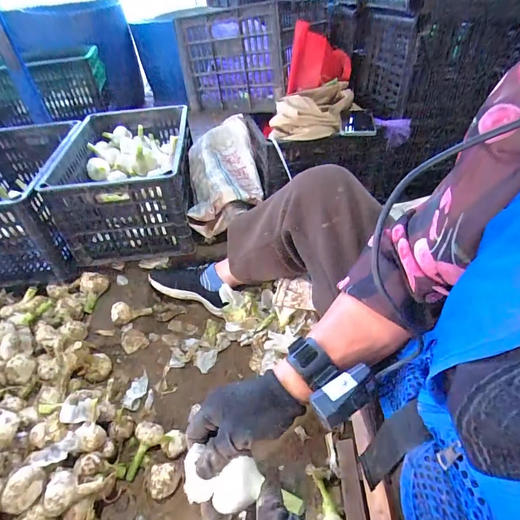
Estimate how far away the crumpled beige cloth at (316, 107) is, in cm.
84.1
